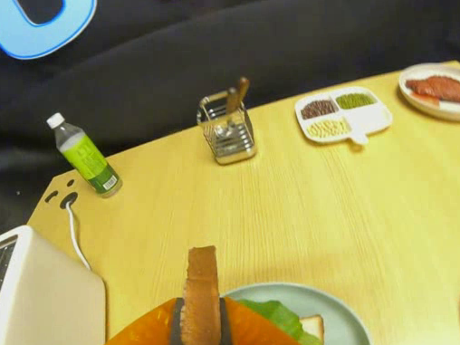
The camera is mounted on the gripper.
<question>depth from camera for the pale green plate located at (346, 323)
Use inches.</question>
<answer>Estimated at 8.9 inches.</answer>
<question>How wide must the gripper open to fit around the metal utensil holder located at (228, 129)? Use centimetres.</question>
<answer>7.9 centimetres or so.</answer>
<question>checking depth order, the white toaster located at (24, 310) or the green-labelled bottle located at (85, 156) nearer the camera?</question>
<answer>Pretty sure it's the white toaster.</answer>
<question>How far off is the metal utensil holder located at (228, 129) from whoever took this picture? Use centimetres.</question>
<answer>Estimated at 46.4 centimetres.</answer>
